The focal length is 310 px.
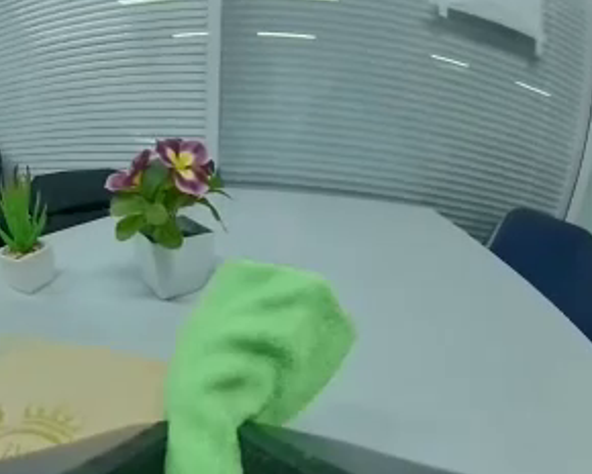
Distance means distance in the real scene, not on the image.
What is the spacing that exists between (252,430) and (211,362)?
0.088 ft

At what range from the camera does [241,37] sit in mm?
696

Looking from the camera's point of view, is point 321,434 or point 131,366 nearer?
point 131,366

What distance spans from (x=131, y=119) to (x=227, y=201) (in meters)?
0.37

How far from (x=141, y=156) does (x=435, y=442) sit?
1.096 feet

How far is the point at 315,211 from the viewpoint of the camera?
65.4cm

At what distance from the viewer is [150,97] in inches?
27.80

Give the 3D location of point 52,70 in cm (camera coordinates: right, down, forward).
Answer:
(-63.8, -49.9, 63.9)

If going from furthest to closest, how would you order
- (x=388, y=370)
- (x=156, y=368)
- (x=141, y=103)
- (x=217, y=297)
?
(x=141, y=103) → (x=388, y=370) → (x=156, y=368) → (x=217, y=297)

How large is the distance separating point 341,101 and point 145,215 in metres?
0.67

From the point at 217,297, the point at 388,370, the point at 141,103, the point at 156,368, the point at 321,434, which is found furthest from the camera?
the point at 141,103

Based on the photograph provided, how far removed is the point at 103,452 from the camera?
0.197ft

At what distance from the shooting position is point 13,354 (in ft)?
0.41

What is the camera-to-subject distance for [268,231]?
505 millimetres

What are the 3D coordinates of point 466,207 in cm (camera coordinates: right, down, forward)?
(48.5, -8.9, 87.5)

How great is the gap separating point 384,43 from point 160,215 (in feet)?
2.46

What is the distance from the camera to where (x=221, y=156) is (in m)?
0.79

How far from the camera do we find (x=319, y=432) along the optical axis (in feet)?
0.57

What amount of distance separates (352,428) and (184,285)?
7.90 inches

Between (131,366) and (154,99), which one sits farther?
(154,99)

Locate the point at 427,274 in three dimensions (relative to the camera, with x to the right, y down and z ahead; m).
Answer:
(0.185, 0.049, 0.434)

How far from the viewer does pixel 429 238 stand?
1.945ft

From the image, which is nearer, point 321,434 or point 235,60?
point 321,434
